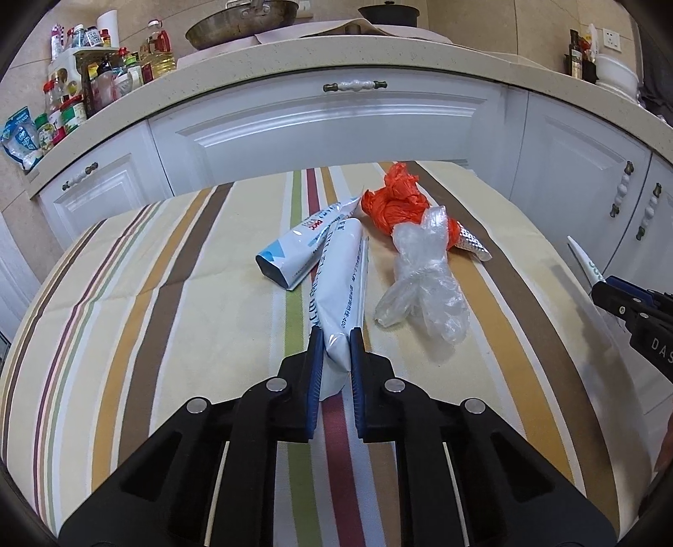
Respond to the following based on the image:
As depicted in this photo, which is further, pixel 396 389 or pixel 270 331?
pixel 270 331

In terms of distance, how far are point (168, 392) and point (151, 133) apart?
463 mm

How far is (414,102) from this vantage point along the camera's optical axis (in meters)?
0.433

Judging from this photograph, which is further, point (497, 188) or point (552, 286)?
point (497, 188)

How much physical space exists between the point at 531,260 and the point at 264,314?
0.233m

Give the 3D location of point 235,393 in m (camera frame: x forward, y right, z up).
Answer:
(0.134, -0.061, -0.072)

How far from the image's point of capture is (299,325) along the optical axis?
0.168 metres

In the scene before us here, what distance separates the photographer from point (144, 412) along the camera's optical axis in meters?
0.119

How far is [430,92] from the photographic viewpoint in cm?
41.8

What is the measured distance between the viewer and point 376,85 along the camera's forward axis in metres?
0.375

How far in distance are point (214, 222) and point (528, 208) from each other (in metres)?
0.694

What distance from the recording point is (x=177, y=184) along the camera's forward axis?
0.433 meters

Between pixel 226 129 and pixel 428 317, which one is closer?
pixel 428 317

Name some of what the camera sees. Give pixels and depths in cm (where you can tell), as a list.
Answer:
- crumpled clear plastic bag [422, 274]
- long white plastic pouch [338, 290]: 14.7 cm
- striped tablecloth [176, 269]: 22.4 cm

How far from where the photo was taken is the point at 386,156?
19.96 inches

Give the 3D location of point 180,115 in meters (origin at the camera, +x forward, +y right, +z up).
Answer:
(0.340, -0.283, 0.282)

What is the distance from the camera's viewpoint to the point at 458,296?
122 millimetres

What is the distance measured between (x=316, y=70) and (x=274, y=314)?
0.419m
